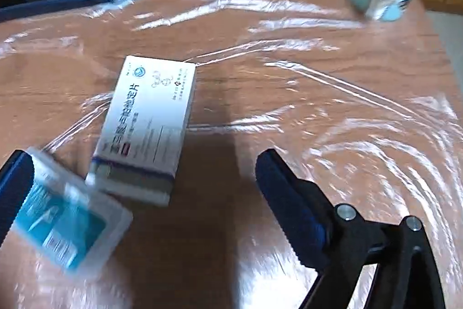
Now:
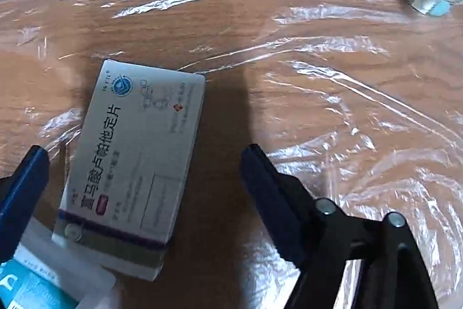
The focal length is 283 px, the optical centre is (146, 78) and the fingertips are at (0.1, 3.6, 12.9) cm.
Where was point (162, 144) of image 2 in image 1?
[167, 107]
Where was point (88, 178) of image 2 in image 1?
[115, 131]
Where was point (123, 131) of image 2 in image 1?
[140, 100]
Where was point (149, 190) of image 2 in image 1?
[159, 137]
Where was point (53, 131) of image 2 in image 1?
[87, 108]
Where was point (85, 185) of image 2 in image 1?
[114, 137]
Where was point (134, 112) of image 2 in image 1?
[148, 87]
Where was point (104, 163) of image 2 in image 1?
[127, 121]
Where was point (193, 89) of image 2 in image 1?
[187, 71]
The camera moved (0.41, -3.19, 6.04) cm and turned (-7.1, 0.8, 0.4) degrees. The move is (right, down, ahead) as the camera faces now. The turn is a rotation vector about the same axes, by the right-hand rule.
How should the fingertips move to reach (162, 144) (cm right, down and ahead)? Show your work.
In image 1: (167, 107)
Lens distortion: small
Without the rotation = (167, 107) rotated by (7.1, -0.8, -0.4) degrees = (163, 72)
Disparity in y = 72 - 144 = -72 px
Pixels from centre = 72 - 78 = -6 px
Depth = (focal length * move down - pixels from centre * move ahead) / disparity = (283 * (-3.19) - (-6) * 6.04) / (-72) = (-902.77 - (-36.24)) / (-72) = -866.53 / (-72) = 12.0 cm
Right of the camera = (x - centre x) * depth / focal length = (162 - 146) * 12.0 / 283 = 0.7 cm
Down from the camera = (y - centre y) * depth / focal length = (144 - 78) * 12.0 / 283 = 2.8 cm
Offset = (right, down, depth) - fingertips = (0.7, 2.8, 12.0) - (0.1, 3.6, 12.9) = (0.6, -0.8, -0.9) cm
Would the fingertips close on that exact spot? yes
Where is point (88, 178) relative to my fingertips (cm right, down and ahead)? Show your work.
In image 1: (115, 131)
Lens distortion: small
Without the rotation = (115, 131) rotated by (7.1, -0.8, -0.4) degrees = (112, 96)
Disparity in y = 96 - 178 = -82 px
Pixels from centre = 96 - 78 = 18 px
Depth = (focal length * move down - pixels from centre * move ahead) / disparity = (283 * (-3.19) - 18 * 6.04) / (-82) = (-902.77 - 108.72) / (-82) = -1011.49 / (-82) = 12.3 cm
Right of the camera ~ -2.7 cm
Down from the camera ~ 4.6 cm
Offset = (right, down, depth) - fingertips = (-2.7, 4.6, 12.3) - (0.1, 3.6, 12.9) = (-2.8, 1.0, -0.6) cm
Would the fingertips close on that exact spot? maybe
